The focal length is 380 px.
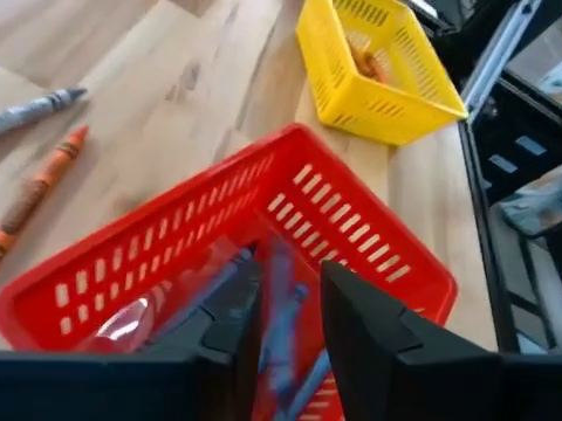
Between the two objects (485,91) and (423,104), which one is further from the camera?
(485,91)

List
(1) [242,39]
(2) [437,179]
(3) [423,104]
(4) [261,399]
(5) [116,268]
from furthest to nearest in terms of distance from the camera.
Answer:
(2) [437,179] → (1) [242,39] → (3) [423,104] → (4) [261,399] → (5) [116,268]

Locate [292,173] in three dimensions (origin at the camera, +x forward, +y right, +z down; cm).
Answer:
(20.4, 0.6, -2.0)

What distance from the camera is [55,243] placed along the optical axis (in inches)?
6.36

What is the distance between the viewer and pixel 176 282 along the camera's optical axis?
0.582 feet

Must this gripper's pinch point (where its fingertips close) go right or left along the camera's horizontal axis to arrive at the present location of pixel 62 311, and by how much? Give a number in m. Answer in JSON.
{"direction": "left", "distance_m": 0.075}

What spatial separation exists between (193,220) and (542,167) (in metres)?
0.591

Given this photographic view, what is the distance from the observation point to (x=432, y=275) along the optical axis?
0.187 m

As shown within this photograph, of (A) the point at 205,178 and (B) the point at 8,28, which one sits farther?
(B) the point at 8,28

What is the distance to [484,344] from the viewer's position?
0.854ft

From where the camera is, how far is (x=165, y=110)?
234 mm

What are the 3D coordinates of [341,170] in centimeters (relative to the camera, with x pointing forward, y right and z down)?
(19.2, 3.0, -2.0)

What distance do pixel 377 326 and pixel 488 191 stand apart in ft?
2.103

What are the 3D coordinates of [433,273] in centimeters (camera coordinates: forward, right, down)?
(18.6, 7.3, 3.0)

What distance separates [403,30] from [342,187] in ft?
0.843

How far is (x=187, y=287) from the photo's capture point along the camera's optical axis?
0.180 metres

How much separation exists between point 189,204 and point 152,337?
59 mm

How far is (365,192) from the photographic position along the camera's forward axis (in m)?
0.190

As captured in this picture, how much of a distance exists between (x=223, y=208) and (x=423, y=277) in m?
0.104

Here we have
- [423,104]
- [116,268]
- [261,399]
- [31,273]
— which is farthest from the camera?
[423,104]

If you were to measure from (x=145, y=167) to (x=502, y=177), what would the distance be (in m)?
0.571

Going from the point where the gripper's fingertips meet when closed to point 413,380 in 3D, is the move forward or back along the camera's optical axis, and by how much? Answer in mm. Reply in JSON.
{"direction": "back", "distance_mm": 55}

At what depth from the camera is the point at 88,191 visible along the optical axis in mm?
182

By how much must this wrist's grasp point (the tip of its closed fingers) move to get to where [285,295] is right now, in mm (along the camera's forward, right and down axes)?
(88, -2, 24)

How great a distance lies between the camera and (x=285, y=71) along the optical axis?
1.054 feet

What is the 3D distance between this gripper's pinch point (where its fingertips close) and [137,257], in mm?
68

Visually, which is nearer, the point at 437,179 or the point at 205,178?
the point at 205,178
